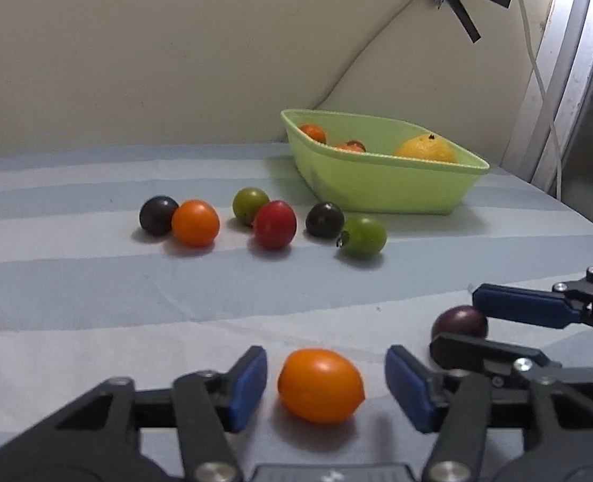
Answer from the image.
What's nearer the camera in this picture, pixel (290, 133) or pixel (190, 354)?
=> Pixel (190, 354)
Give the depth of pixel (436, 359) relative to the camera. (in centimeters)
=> Approximately 16.6 cm
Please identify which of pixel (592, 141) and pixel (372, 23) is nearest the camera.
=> Pixel (372, 23)
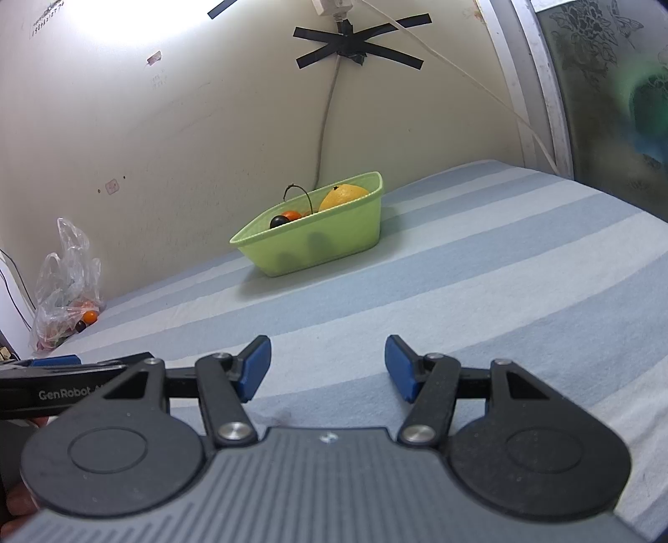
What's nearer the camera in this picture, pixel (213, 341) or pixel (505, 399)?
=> Pixel (505, 399)
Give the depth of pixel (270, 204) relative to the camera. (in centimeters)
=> Approximately 50.1 cm
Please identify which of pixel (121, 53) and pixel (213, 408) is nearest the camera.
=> Pixel (213, 408)
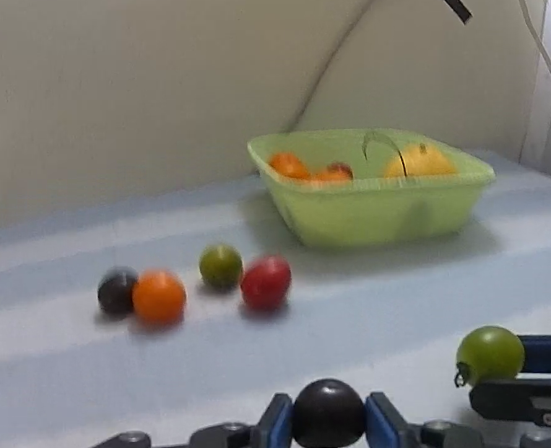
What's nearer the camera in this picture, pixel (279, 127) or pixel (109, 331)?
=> Pixel (109, 331)
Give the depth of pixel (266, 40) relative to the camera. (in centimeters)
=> Approximately 44.4 cm
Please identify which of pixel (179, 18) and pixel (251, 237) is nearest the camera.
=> Pixel (251, 237)
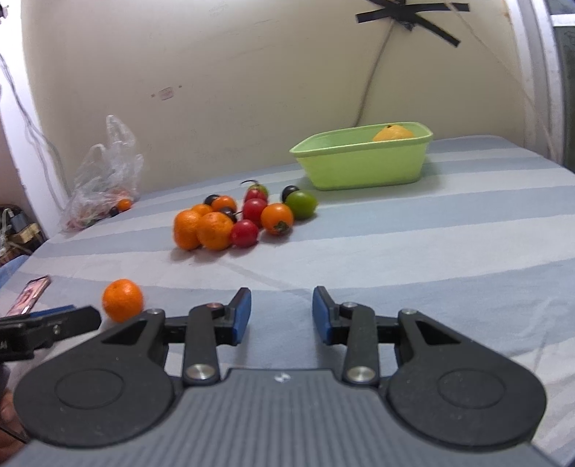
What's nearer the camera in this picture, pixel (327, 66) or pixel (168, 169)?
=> Pixel (327, 66)
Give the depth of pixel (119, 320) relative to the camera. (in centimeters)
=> Approximately 18.0 cm
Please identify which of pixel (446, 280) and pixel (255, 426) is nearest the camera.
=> Pixel (255, 426)
